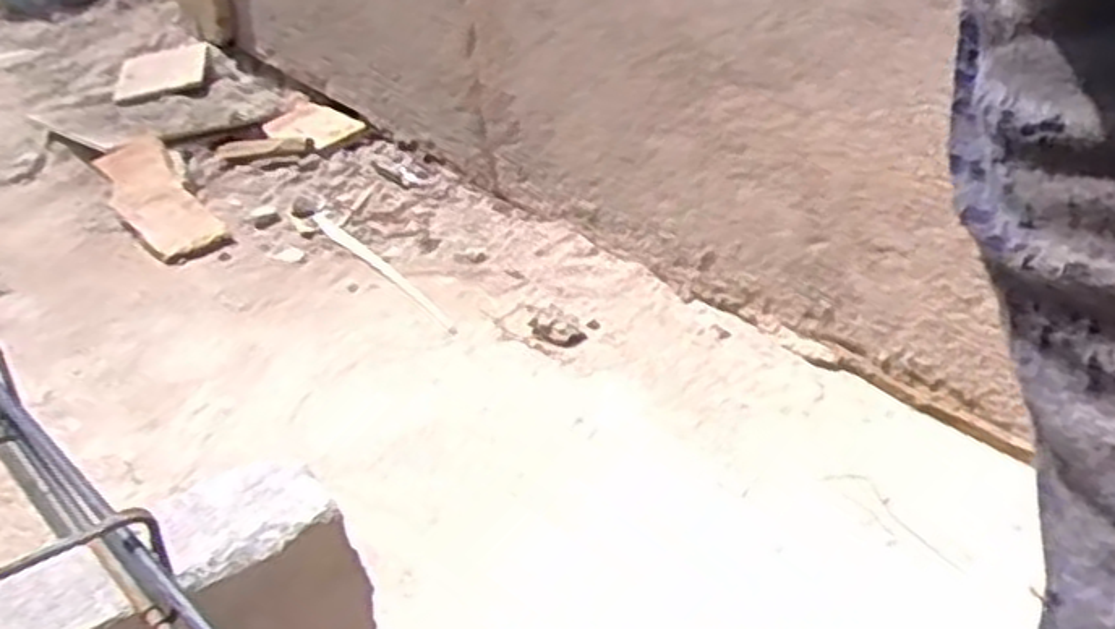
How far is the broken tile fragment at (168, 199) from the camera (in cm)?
138.2
